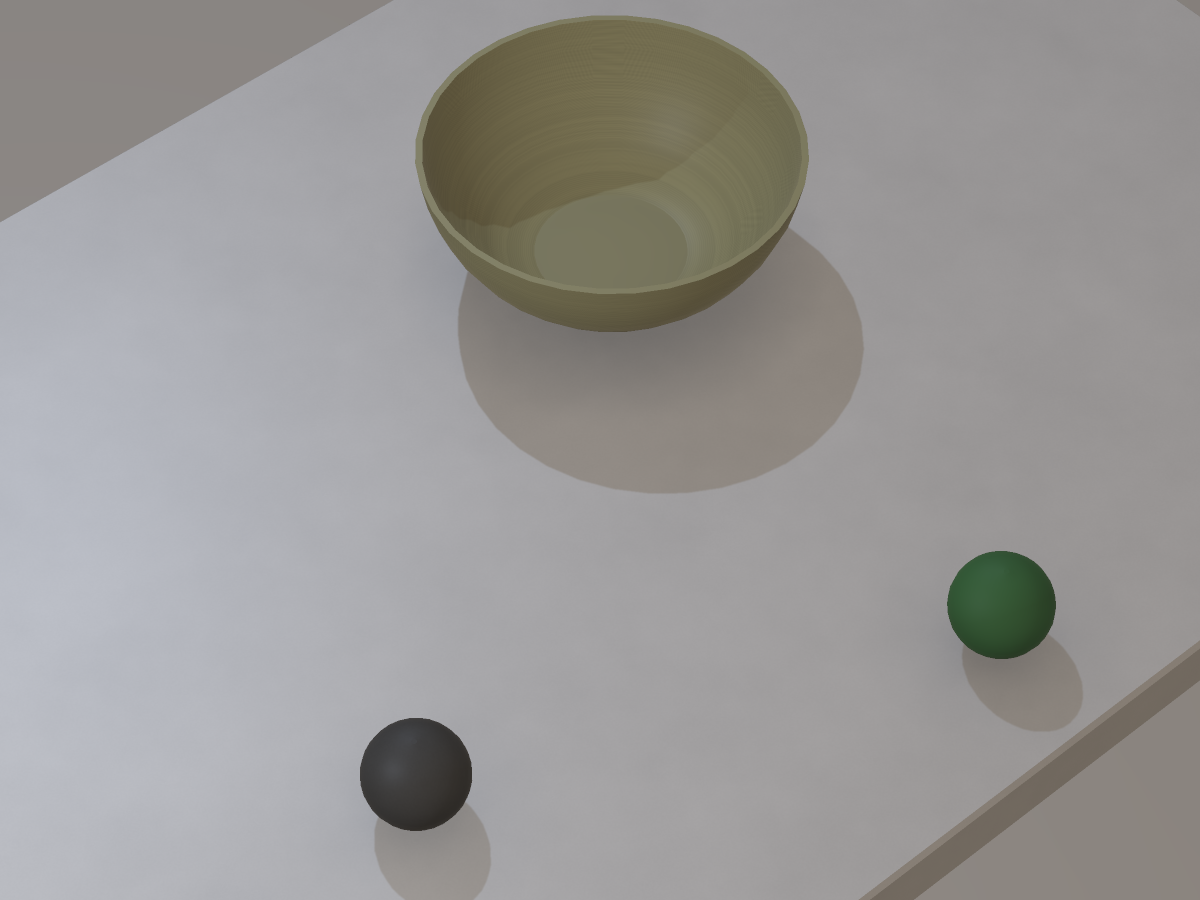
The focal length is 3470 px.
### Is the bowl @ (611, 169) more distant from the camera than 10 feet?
No

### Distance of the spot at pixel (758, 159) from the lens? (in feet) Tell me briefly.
Looks like 5.0 feet.

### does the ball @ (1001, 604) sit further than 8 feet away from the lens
No

